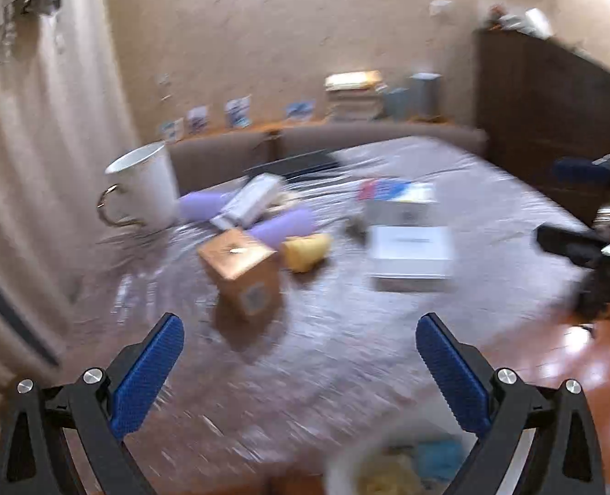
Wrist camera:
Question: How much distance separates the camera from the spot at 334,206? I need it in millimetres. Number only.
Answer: 380

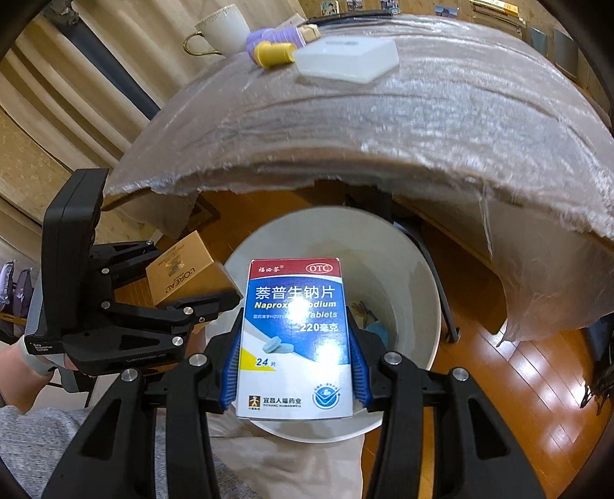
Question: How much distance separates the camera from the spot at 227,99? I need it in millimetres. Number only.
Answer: 206

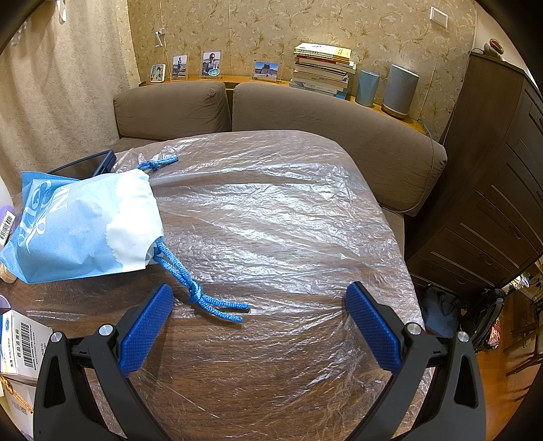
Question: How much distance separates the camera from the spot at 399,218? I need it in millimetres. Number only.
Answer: 780

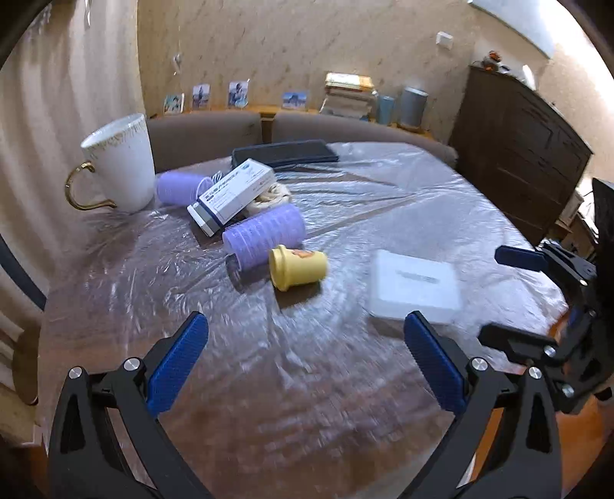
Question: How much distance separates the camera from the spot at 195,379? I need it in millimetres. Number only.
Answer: 144

